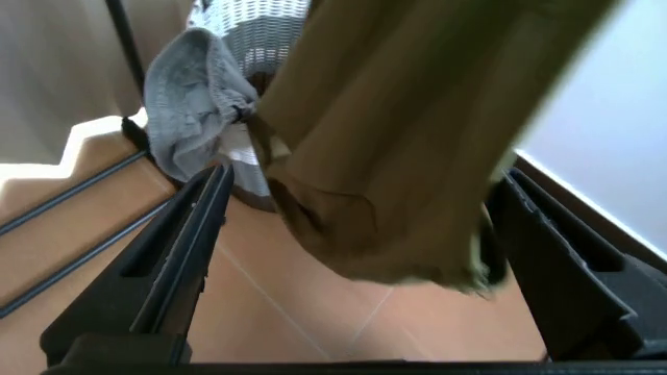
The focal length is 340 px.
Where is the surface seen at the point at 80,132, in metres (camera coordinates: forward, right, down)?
(0.868, -0.640, -0.137)

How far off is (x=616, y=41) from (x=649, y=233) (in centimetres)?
51.3

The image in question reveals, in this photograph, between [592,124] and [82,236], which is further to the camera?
[592,124]

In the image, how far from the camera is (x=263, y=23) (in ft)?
2.639

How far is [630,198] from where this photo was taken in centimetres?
87.8

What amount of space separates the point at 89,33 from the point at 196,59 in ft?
1.495

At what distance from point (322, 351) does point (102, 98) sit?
0.795 metres

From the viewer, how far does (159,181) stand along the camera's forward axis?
0.857m

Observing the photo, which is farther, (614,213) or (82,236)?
(614,213)

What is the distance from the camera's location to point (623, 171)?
2.814 feet

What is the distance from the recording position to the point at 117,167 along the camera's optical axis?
0.842 metres

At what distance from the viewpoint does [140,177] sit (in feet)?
2.796

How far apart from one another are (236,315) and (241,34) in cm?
62.8

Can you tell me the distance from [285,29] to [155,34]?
30.8 cm

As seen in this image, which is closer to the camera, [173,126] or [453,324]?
[173,126]

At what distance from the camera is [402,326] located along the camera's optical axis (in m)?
0.788

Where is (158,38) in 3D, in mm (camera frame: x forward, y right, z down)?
(822, -415, -360)

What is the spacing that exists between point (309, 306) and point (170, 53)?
23.03 inches

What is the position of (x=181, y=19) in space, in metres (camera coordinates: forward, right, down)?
(0.807, -0.353, -0.398)

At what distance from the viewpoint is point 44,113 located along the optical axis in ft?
2.422

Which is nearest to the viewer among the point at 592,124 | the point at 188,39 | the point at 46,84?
the point at 188,39

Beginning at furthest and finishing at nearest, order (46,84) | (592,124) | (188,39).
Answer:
(592,124)
(46,84)
(188,39)

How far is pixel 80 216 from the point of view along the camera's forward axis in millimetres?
772
